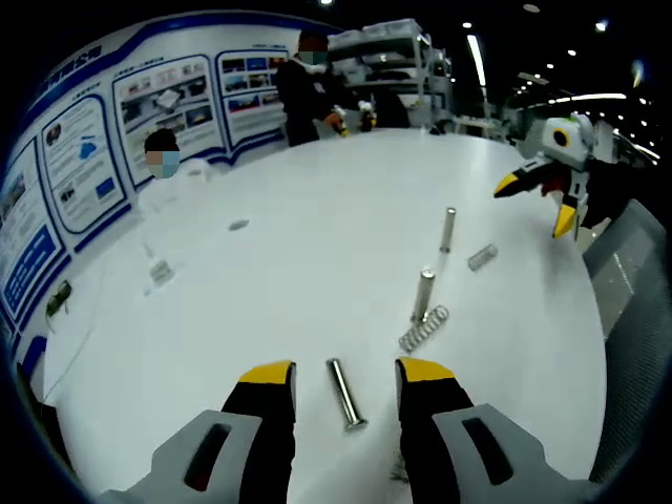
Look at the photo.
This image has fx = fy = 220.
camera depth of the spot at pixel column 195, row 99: 124.9 cm.
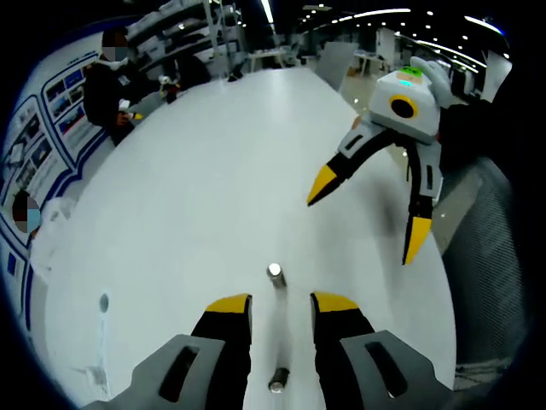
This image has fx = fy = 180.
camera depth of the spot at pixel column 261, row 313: 19.0 cm.
